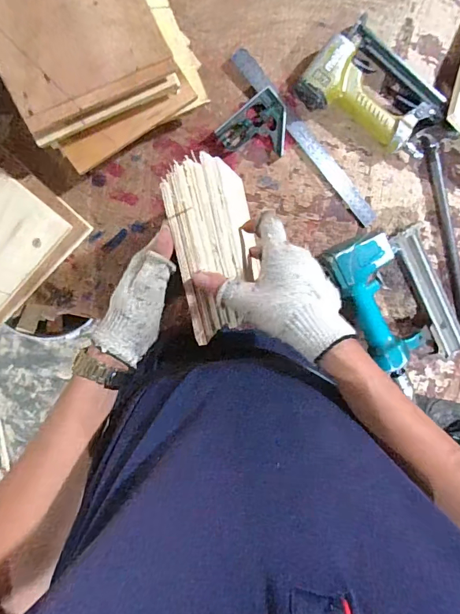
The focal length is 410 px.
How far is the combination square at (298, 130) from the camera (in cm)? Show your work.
Opposite edges: (231, 55), (369, 227)
Real span ≈ 31.7 cm
Span in the image = √((369 - 231)² + (227 - 55)²) = 221 px
Distance from the camera = focal length · real span / span in the image = 410 · 31.7 / 221 = 58.8 cm
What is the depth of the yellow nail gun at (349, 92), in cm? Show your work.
Opposite edges: (318, 50), (423, 155)
Real span ≈ 20.7 cm
Span in the image = √((423 - 318)² + (155 - 50)²) = 148 px
Distance from the camera = focal length · real span / span in the image = 410 · 20.7 / 148 = 57.3 cm
